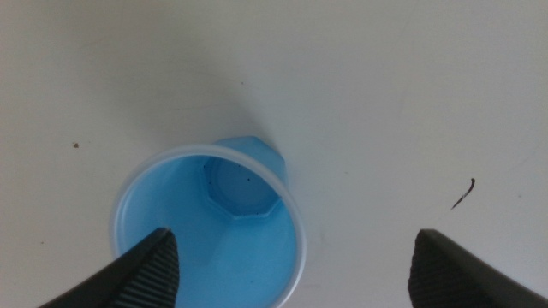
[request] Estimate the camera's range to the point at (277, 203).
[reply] That's 22.4 centimetres.
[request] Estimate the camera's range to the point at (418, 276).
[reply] That's 11.3 centimetres.
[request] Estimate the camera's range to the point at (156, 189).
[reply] That's 17.1 centimetres.
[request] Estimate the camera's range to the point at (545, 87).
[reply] That's 19.3 centimetres.
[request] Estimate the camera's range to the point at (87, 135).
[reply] That's 22.7 centimetres.
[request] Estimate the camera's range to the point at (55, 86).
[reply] That's 22.2 centimetres.
